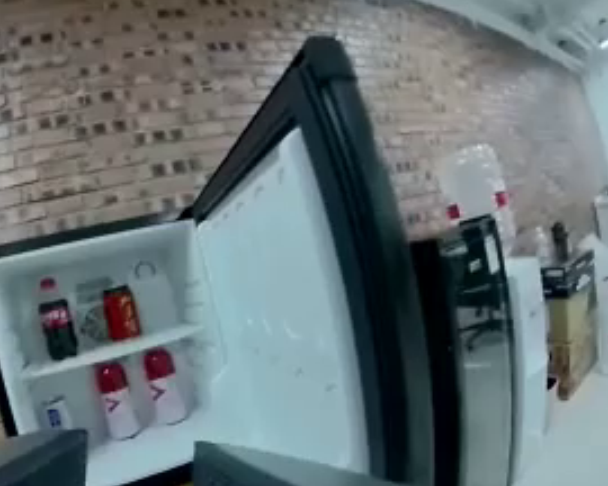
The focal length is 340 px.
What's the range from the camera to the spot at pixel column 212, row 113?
The spot at pixel column 212, row 113 has a depth from the camera of 1225 mm.

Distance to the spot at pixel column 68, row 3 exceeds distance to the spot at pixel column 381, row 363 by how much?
Relative to the spot at pixel column 381, row 363, the spot at pixel column 68, row 3 is further back by 753 mm.

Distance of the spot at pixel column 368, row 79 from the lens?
The spot at pixel column 368, row 79 has a depth from the camera of 1749 mm.

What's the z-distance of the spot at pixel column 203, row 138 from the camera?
The z-distance from the camera to the spot at pixel column 203, row 138 is 1188 mm.

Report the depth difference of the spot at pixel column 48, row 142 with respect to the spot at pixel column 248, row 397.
With the spot at pixel column 248, row 397 set to zero depth, the spot at pixel column 48, row 142 sits at 365 mm.

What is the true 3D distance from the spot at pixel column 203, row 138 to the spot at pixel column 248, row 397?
The segment joining the spot at pixel column 203, row 138 and the spot at pixel column 248, row 397 has a length of 967 mm.

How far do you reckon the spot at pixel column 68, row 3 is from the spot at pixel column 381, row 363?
Straight-line distance, the spot at pixel column 68, row 3 to the spot at pixel column 381, row 363: 1555 mm.

